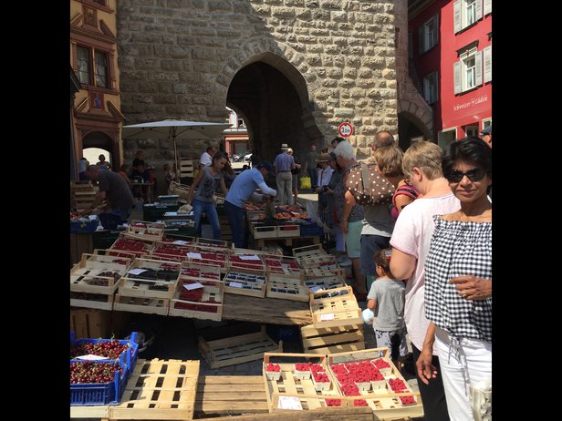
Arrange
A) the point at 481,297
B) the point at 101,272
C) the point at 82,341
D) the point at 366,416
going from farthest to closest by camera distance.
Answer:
the point at 101,272 → the point at 82,341 → the point at 366,416 → the point at 481,297

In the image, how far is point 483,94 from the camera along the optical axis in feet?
60.3

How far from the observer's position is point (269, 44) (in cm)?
1451

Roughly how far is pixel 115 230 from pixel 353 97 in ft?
33.7

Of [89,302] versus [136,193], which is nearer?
[89,302]

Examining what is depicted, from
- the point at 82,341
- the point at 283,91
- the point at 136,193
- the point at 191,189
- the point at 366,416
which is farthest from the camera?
the point at 283,91

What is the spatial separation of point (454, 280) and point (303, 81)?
1364cm

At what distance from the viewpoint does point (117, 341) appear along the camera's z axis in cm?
378

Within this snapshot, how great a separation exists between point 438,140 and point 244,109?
9.19 metres

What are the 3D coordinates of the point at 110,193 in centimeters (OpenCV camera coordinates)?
(-246, -24, 743)

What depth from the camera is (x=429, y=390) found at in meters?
2.60

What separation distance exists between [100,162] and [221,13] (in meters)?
5.22

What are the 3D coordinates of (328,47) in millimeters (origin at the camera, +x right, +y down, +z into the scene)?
(1401, -4764, 15062)

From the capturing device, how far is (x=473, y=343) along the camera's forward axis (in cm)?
205

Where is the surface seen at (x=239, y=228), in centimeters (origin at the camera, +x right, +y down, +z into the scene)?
(-61, 26, 753)

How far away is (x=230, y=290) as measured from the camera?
4.88m

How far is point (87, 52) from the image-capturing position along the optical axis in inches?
538

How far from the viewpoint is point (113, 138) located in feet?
46.2

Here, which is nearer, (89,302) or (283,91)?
(89,302)

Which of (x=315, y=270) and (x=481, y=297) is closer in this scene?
(x=481, y=297)

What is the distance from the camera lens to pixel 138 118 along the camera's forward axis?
45.0 feet

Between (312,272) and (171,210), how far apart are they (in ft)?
11.0

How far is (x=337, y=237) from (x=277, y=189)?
6275 millimetres
